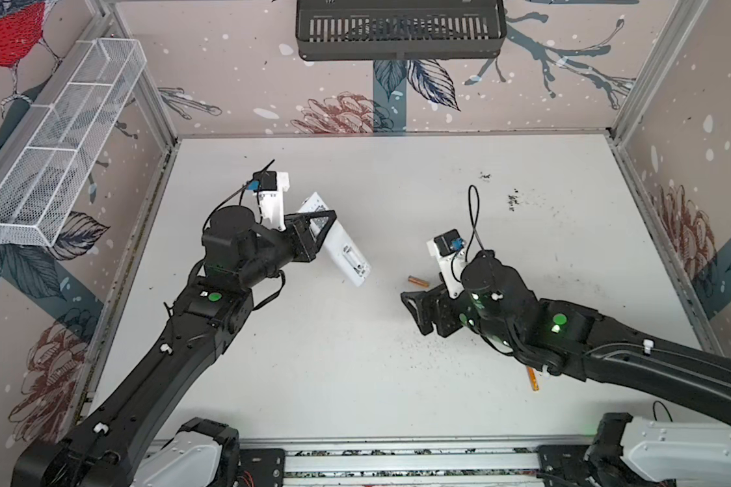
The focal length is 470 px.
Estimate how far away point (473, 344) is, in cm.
88.6
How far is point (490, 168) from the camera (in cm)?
117.4
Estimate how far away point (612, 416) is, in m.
0.684
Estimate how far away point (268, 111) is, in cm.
124.7
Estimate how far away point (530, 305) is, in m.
0.595
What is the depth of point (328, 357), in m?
0.885
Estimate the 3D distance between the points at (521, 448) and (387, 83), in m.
0.824
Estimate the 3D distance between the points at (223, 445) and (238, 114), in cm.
82.5
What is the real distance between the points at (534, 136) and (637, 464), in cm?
82.4
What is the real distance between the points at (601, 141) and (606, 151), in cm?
4.0
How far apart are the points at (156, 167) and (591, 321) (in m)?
1.112
